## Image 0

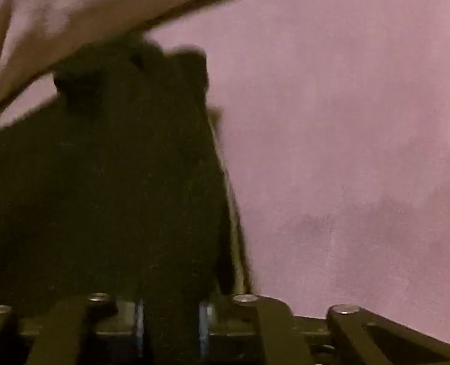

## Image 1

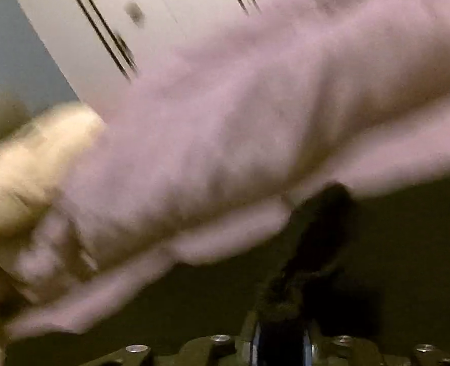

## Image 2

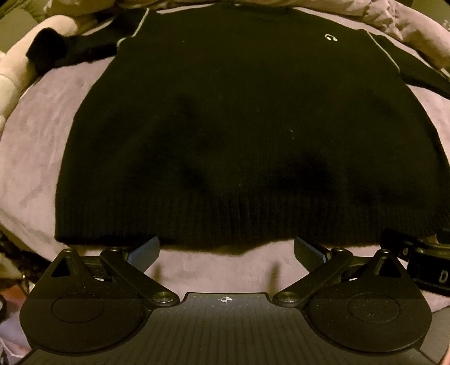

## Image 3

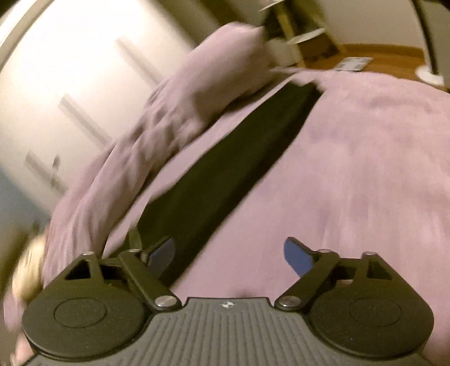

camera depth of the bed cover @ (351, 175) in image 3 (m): 0.180
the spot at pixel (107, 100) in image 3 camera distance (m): 1.663
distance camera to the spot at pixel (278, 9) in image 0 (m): 0.374
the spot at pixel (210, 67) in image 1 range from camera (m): 0.680
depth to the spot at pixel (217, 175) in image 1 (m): 0.406
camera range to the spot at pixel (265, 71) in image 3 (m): 0.445
